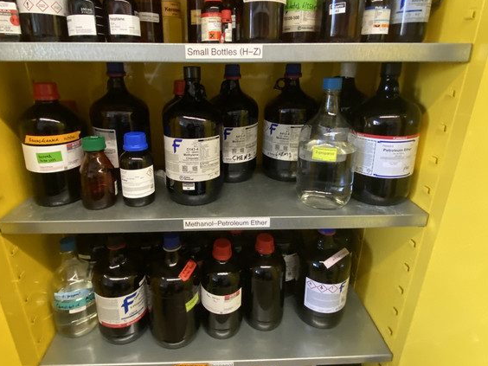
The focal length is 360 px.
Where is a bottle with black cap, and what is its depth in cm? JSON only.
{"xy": [384, 143], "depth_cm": 74.9}
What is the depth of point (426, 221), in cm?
77.1
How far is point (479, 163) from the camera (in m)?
0.66
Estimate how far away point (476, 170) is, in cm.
66.8
